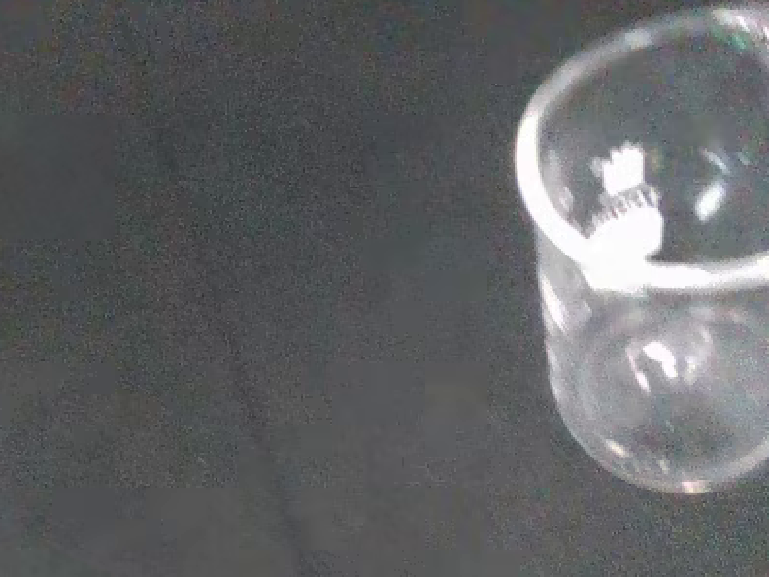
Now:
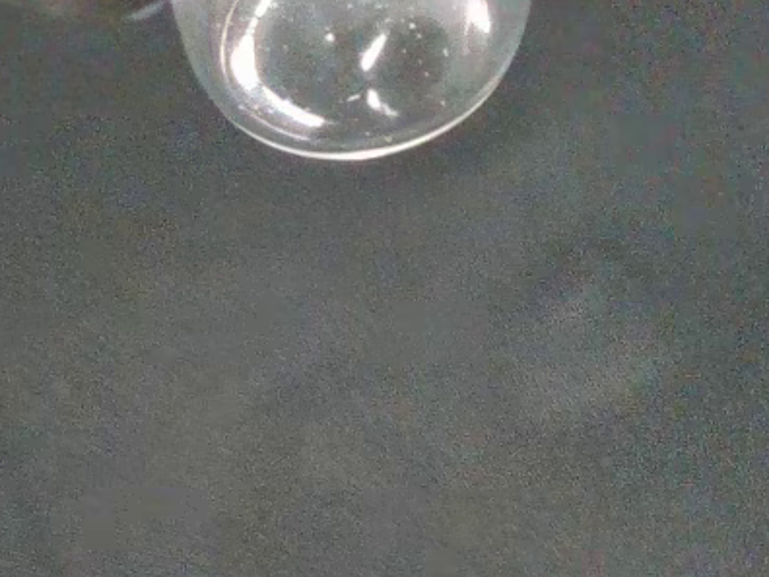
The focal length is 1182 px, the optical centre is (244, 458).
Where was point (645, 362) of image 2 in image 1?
out of view
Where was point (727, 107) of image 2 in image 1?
out of view
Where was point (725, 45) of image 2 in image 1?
out of view
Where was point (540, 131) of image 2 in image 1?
out of view
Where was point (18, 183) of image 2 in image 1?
[315, 306]
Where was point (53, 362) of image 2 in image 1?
[341, 475]
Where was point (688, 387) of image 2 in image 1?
out of view
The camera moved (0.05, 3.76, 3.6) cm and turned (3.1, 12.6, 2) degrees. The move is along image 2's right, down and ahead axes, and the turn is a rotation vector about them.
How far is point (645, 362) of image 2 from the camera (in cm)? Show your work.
Match in image 1: out of view, so can't triangulate
Depth ~ 21.7 cm
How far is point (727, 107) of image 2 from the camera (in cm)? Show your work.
Match in image 1: out of view, so can't triangulate
Depth ~ 24.4 cm
